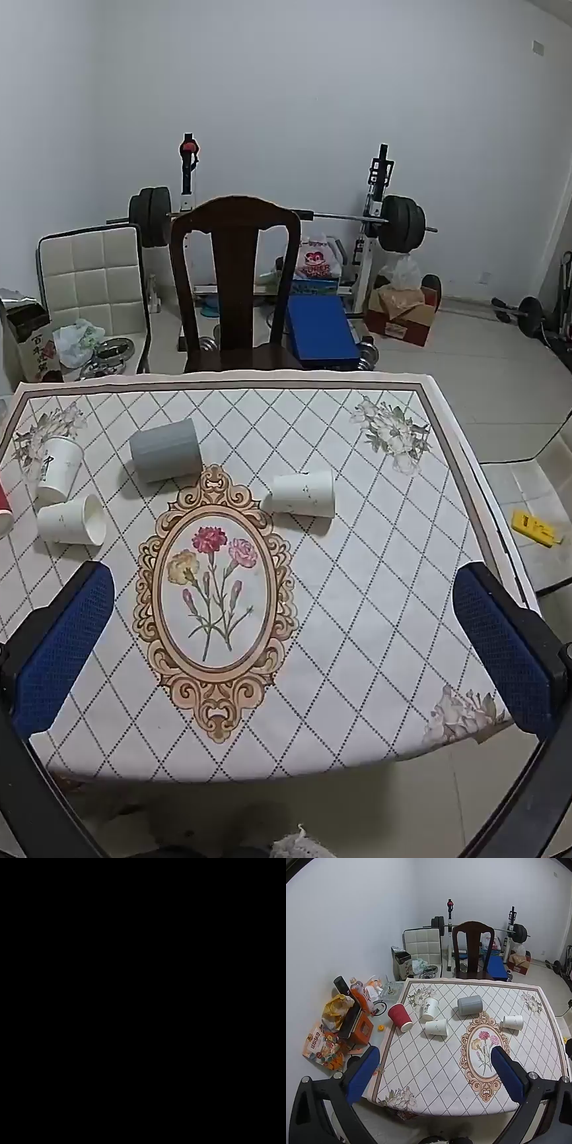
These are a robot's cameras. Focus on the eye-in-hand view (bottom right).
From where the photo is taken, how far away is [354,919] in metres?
0.602

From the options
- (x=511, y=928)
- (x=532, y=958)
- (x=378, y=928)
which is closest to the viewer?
(x=378, y=928)

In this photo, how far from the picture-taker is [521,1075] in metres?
0.064

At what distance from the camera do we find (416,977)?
1.377 meters

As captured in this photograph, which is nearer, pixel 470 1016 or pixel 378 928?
pixel 470 1016

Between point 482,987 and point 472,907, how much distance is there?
1.796 m

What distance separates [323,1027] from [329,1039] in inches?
2.29

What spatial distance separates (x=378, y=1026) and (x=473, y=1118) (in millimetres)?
586

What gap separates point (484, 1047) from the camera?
504 mm

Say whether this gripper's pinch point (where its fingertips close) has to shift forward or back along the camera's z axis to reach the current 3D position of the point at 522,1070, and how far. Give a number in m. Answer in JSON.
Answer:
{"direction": "back", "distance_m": 0.062}

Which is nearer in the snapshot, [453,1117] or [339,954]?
[453,1117]

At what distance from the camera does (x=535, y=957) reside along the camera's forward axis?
2.106m

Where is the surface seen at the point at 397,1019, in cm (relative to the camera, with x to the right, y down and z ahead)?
(-13.4, 7.9, 57.2)

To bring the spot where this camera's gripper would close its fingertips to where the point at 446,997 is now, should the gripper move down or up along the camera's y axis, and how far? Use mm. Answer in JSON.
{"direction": "up", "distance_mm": 58}

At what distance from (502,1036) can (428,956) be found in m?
1.204

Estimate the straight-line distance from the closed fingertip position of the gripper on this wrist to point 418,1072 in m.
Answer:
0.413

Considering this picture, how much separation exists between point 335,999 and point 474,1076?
0.666 metres

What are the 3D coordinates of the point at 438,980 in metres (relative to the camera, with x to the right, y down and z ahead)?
(0.054, -0.126, 0.822)

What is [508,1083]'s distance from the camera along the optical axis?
0.239 ft

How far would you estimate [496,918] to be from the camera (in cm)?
177.8

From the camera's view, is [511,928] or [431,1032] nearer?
[431,1032]

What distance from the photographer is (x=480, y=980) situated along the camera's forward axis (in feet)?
2.567

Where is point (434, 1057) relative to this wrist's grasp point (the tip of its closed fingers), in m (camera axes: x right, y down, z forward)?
(0.014, 0.183, 0.375)

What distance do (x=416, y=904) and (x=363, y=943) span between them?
1410 mm

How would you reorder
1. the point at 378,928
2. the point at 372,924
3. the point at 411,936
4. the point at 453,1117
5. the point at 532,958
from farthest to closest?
the point at 532,958 → the point at 411,936 → the point at 378,928 → the point at 372,924 → the point at 453,1117

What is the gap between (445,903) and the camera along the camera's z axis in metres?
1.754

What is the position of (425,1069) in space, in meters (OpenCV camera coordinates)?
(-0.014, 0.263, 0.470)
